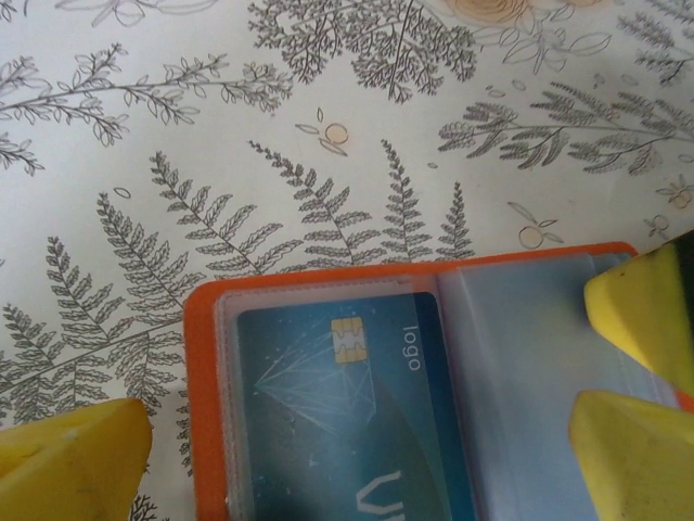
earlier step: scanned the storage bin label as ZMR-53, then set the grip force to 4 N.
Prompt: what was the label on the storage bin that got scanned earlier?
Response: ZMR-53

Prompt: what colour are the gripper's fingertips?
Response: yellow

Prompt: fingertips to the card holder at pixel (201, 402), forward component along the approach axis only (mm)?
Response: 8mm

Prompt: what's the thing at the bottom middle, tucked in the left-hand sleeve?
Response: it's a bank-style card with a chip on it.

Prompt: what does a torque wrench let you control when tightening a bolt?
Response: how much torque is applied

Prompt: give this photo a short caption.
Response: open wallet on a botanical-print surface

